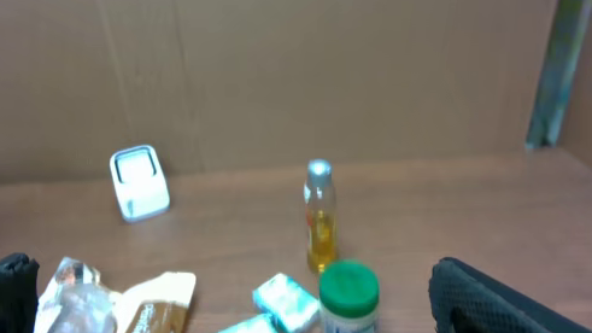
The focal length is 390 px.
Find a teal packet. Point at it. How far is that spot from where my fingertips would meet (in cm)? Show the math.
Where the fingertips would meet: at (243, 275), depth ≈ 9.5 cm
Teal packet: at (283, 298), depth ≈ 49.0 cm
Ahead = object depth - fingertip depth = 49.0 - 9.5 = 39.5 cm
Right of the fingertips ≈ 5.1 cm
Down from the fingertips ≈ 17.4 cm
Distance = sqrt(ahead^2 + right^2 + down^2) = sqrt(39.5^2 + 5.1^2 + 17.4^2) = 43.5 cm
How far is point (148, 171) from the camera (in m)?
0.743
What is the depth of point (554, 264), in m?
0.519
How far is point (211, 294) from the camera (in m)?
0.547
